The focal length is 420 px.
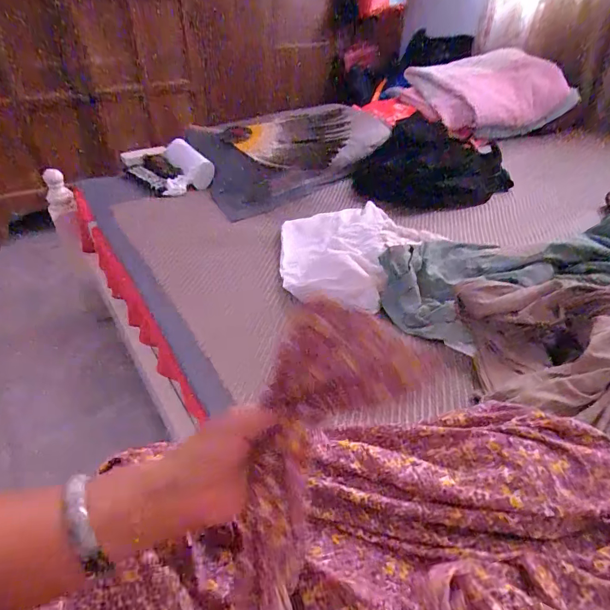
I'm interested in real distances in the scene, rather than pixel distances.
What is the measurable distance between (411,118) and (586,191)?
48.0 cm

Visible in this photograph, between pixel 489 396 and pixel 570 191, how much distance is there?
0.773m

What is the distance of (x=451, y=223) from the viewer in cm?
95.6

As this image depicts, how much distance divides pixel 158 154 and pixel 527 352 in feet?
2.947

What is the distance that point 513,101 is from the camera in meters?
1.232

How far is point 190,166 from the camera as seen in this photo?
1010mm

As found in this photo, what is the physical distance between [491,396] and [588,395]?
0.099 meters

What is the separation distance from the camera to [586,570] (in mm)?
375

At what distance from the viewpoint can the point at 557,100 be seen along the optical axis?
1242 millimetres

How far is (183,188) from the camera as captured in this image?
1.046 meters

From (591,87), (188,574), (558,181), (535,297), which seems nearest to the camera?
(188,574)

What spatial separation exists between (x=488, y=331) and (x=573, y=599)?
0.321m

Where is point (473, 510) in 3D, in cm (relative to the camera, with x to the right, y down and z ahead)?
(16.1, 19.6, 39.8)

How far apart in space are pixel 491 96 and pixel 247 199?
2.629ft

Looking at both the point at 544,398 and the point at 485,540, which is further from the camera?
the point at 544,398

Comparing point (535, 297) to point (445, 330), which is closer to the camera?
point (535, 297)

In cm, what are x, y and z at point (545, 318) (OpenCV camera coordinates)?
(32.7, 1.9, 56.5)

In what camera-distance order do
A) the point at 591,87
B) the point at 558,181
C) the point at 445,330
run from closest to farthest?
the point at 445,330 < the point at 558,181 < the point at 591,87

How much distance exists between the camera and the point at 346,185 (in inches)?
44.02

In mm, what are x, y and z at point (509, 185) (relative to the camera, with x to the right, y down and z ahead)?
(499, -291, 1016)

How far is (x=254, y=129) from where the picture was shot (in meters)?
0.936

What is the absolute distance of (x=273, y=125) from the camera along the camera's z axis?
3.134 feet

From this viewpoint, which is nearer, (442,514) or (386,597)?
(386,597)
